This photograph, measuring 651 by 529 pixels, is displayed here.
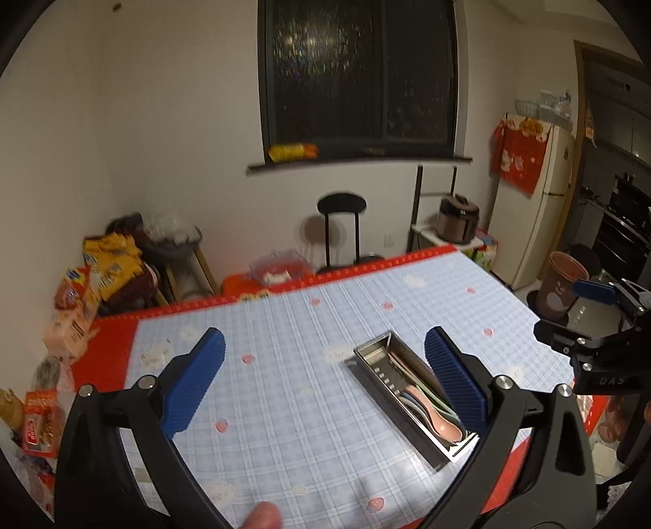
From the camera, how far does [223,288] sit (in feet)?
4.427

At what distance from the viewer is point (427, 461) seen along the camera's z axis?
0.286 meters

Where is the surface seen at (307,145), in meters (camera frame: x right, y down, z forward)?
(-0.093, -0.604, 1.217)

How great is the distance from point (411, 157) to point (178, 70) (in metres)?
1.436

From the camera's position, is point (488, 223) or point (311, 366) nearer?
point (311, 366)

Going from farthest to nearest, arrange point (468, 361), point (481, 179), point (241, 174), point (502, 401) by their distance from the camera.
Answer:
point (481, 179)
point (241, 174)
point (468, 361)
point (502, 401)

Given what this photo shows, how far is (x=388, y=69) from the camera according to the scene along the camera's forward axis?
119.4 cm

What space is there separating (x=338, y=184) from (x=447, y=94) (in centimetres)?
115.9

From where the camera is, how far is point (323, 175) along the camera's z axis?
132.1 centimetres

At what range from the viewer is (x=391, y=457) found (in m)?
0.304

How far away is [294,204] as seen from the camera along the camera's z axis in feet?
4.439

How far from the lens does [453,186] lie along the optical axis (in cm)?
166.1

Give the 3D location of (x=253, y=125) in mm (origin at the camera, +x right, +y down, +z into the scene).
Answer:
(-355, -665, 1067)

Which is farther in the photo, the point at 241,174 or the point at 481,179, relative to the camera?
the point at 481,179

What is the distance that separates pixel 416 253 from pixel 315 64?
1.140 metres

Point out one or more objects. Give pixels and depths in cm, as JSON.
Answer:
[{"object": "long steel utensil tray", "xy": [368, 353], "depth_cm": 48.6}, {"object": "pink spoon", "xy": [441, 425], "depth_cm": 32.3}, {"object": "blue checked tablecloth", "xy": [284, 325], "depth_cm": 56.6}]

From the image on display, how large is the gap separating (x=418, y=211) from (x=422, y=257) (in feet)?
3.272

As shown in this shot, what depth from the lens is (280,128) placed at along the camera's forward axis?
1204 mm
